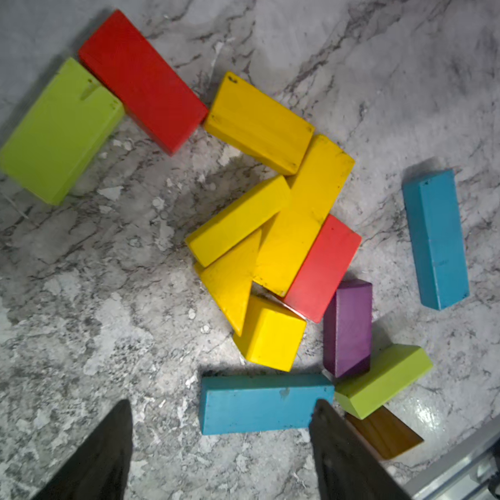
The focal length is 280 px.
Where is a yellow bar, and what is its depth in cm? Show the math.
Position in the image: (260, 203)
Edges: (193, 254), (287, 184)
Size in pixels = √((287 - 193)² + (254 - 184)²) = 117 px
Real size ≈ 5.9 cm
Depth = focal length × real size / size in pixels = 280 × 5.9 / 117 = 14.1 cm
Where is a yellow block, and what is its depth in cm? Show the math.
Position in the image: (248, 120)
Edges: (214, 99), (305, 151)
Size in pixels = √((305 - 214)² + (151 - 99)²) = 105 px
Real size ≈ 5.7 cm
Depth = focal length × real size / size in pixels = 280 × 5.7 / 105 = 15.2 cm
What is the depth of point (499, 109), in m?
0.203
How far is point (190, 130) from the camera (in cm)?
14.3
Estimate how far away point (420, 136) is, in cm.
19.1
